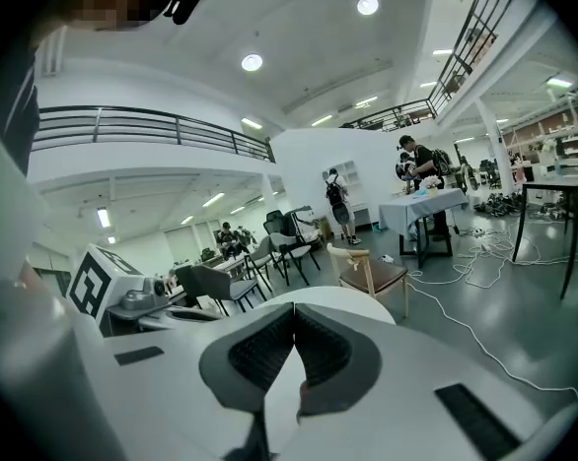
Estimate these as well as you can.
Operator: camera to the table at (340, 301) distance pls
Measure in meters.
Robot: 0.445 m.
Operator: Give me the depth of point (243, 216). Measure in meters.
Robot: 7.599 m.
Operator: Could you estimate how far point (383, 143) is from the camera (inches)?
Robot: 136.7 in.
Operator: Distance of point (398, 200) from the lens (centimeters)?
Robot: 158.6 cm.
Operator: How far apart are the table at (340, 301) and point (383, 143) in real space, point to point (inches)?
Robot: 188.9 in.
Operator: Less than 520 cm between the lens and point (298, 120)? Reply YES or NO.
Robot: NO.
